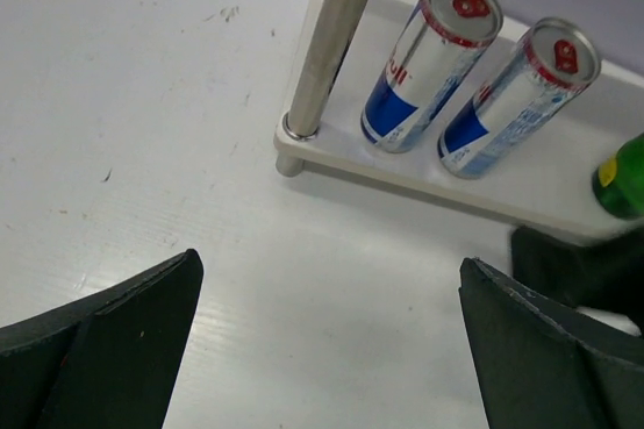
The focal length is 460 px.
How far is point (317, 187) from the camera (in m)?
0.417
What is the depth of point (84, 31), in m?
0.412
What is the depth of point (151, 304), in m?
0.114
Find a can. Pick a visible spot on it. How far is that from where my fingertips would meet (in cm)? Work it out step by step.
Where the fingertips would meet: pixel (328, 266), depth ≈ 14.9 cm
Can: pixel (456, 20), depth ≈ 26.3 cm
Ahead = object depth - fingertip depth = 26.3 - 14.9 = 11.4 cm
Right of the fingertips ≈ 6.9 cm
Down from the fingertips ≈ -12.9 cm
Total distance = √(ahead² + right² + down²) = √(11.4² + 6.9² + (-12.9)²) = 18.5 cm
